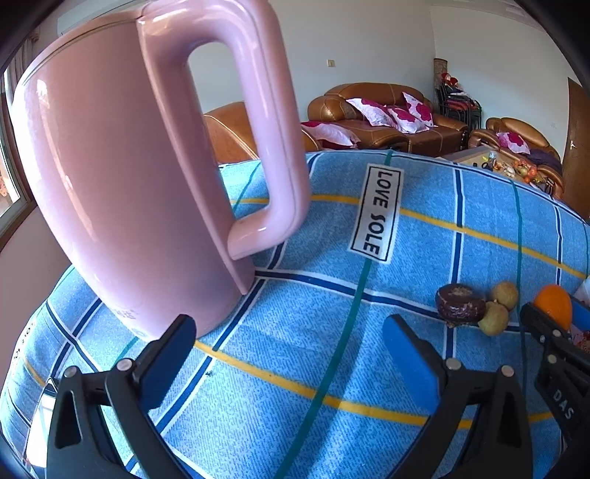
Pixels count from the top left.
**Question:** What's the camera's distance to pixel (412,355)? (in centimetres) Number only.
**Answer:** 7.7

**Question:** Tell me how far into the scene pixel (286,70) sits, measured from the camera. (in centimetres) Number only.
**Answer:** 7.7

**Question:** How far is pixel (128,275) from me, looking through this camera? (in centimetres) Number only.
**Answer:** 10.4

